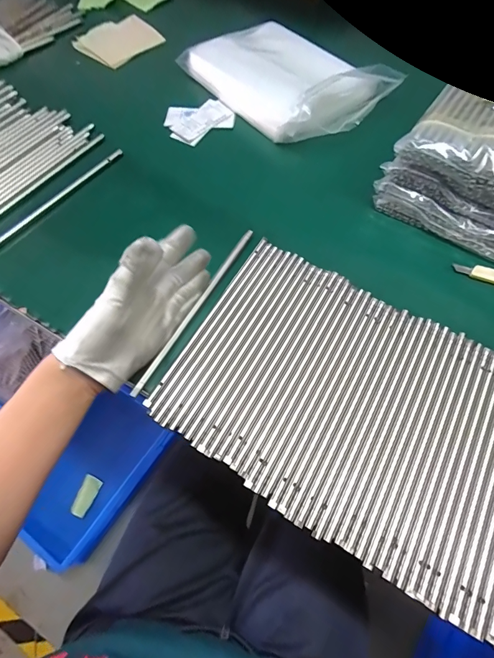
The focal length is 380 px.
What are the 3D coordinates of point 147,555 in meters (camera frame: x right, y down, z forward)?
(-0.116, 0.265, 0.443)

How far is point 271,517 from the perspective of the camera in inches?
18.89

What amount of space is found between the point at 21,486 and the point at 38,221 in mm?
313

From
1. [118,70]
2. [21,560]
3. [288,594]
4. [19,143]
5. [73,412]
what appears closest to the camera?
[73,412]

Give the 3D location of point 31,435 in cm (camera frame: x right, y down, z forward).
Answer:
(-17.7, 8.7, 31.1)

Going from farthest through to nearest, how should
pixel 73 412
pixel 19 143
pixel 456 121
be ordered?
1. pixel 19 143
2. pixel 456 121
3. pixel 73 412

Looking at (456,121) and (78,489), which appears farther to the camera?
(78,489)

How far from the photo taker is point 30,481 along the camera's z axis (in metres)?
0.312

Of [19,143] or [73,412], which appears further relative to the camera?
[19,143]

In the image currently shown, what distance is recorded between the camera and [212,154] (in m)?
0.514

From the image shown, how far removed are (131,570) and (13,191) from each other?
19.00 inches

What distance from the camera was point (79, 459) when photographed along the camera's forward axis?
1009 millimetres

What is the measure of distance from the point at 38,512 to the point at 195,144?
962 millimetres

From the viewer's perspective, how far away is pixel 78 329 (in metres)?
0.303

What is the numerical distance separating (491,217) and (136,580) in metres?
0.545

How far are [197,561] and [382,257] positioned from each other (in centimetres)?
46.0

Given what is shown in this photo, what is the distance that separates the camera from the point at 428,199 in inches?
15.89

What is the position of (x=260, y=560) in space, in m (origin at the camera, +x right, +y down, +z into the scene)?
(0.016, 0.280, 0.458)

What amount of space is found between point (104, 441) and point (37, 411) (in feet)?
2.524

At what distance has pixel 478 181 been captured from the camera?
0.358 metres

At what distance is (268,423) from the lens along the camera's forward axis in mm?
335

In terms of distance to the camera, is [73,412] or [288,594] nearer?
[73,412]

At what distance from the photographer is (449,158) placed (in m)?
0.357
